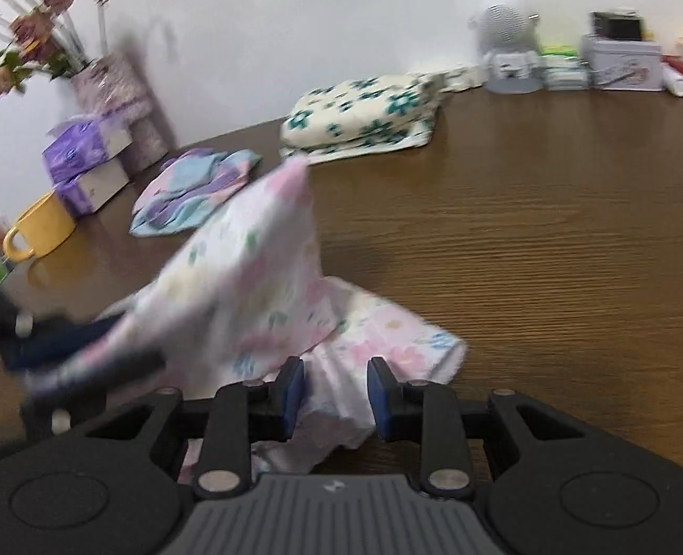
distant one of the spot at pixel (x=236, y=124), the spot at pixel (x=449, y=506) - The spot at pixel (x=236, y=124)
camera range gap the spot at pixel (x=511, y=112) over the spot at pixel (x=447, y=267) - 14.7cm
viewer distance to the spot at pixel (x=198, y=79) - 62.3cm
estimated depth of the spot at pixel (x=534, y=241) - 21.7cm
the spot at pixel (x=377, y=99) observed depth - 35.4cm
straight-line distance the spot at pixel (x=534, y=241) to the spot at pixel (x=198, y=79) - 65.2cm
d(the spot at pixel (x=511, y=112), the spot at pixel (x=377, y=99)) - 15.1cm
